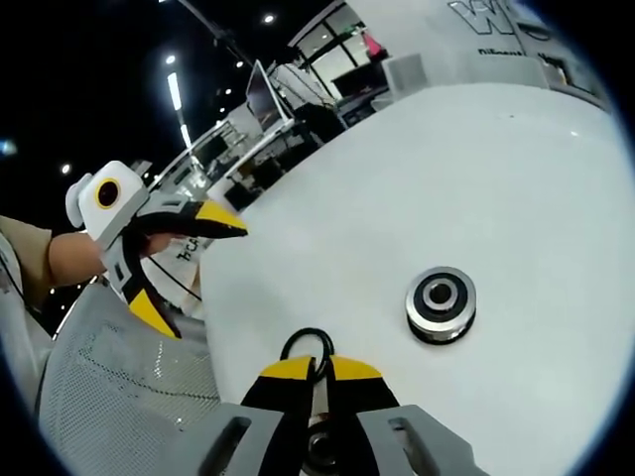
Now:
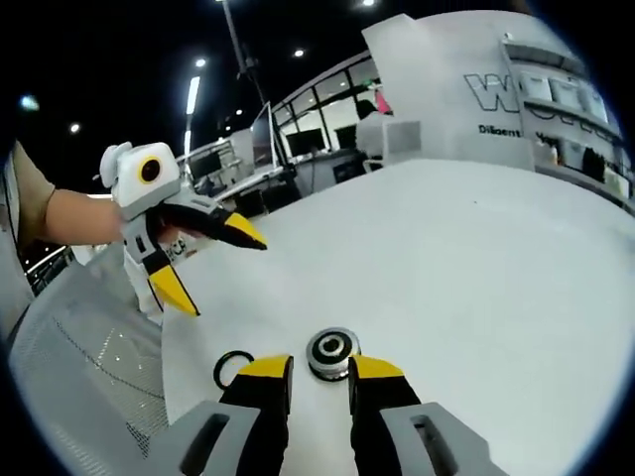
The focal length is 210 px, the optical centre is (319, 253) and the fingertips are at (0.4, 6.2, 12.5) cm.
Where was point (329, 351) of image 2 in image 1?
[439, 303]
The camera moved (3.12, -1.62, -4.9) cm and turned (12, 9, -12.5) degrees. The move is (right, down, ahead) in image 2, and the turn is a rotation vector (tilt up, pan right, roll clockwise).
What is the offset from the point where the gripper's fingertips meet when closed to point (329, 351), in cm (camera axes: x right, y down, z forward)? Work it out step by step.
Same point in image 1: (439, 303)
Lens distortion: too large to triangulate
Estimated depth ≈ 14.5 cm
Right of the camera ≈ 0.8 cm
Down from the camera ≈ 7.4 cm
Offset = (right, down, depth) - fingertips = (0.8, 7.4, 14.5) - (0.4, 6.2, 12.5) = (0.4, 1.2, 2.0) cm
Is that point where the fingertips would close? no
